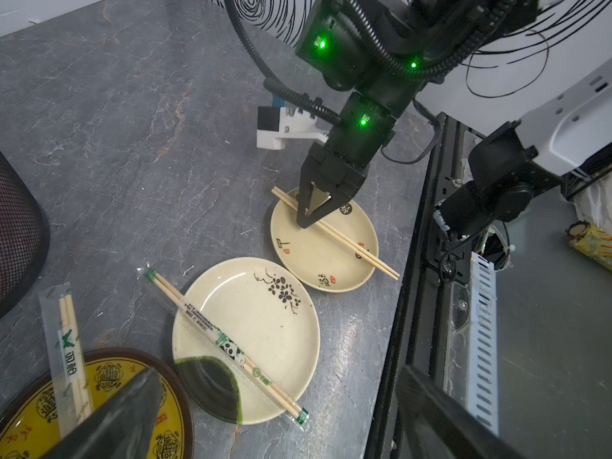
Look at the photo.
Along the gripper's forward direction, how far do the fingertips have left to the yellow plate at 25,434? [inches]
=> 2.0
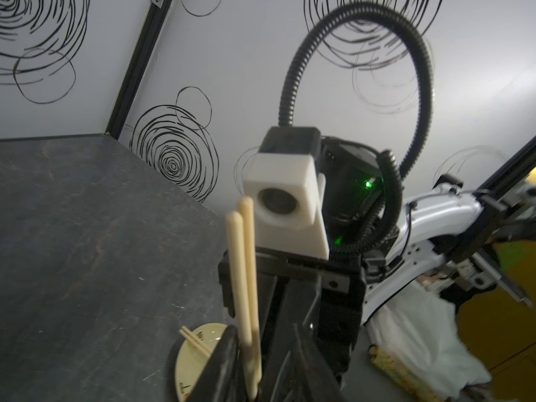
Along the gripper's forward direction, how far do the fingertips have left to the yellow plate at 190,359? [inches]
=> 5.7
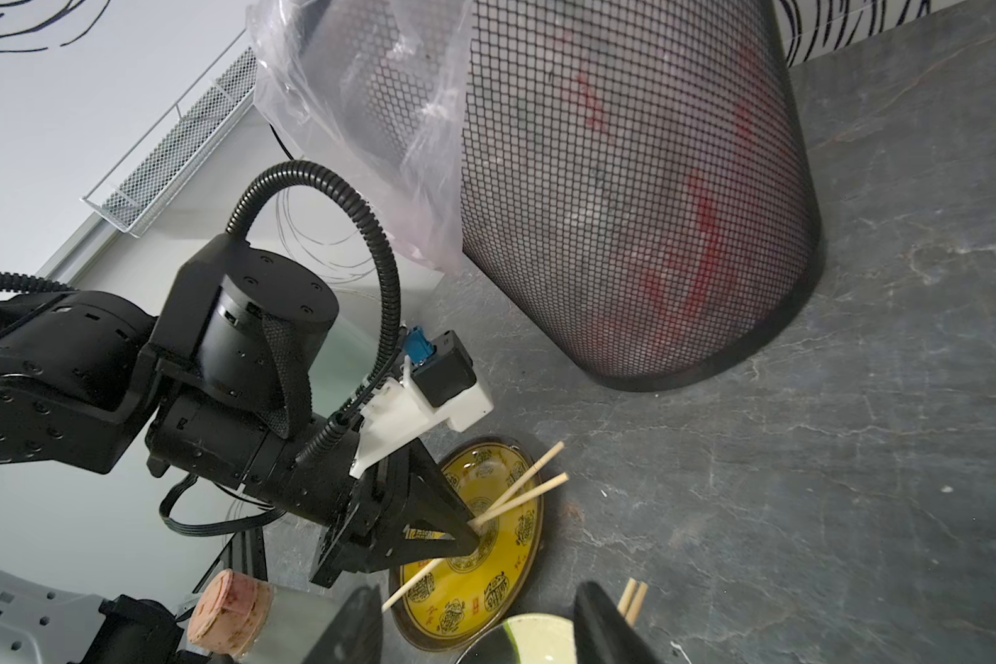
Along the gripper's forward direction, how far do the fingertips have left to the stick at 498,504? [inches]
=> 6.3
